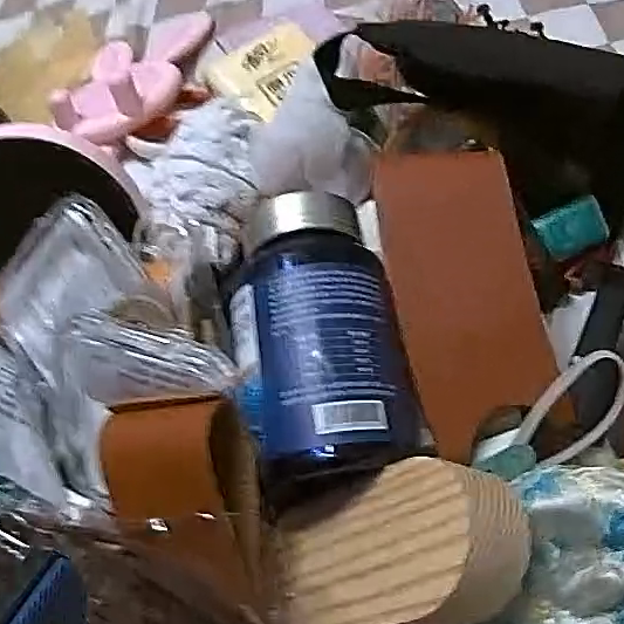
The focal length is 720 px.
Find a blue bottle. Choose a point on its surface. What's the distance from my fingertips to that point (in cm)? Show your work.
Where the fingertips would meet: pixel (402, 547), depth ≈ 12.9 cm
Blue bottle: pixel (321, 341), depth ≈ 20.4 cm
Ahead = object depth - fingertip depth = 20.4 - 12.9 = 7.5 cm
Right of the fingertips ≈ -2.2 cm
Down from the fingertips ≈ -3.9 cm
Distance = sqrt(ahead^2 + right^2 + down^2) = sqrt(7.5^2 + (-2.2)^2 + (-3.9)^2) = 8.7 cm
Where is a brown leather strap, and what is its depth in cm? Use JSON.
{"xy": [461, 294], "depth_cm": 22.6}
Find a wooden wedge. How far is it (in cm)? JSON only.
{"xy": [415, 552], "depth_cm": 17.6}
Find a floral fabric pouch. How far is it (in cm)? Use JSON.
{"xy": [578, 622], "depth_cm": 19.1}
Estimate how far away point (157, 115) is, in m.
0.342
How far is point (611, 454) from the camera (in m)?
0.227
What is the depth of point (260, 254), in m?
0.221
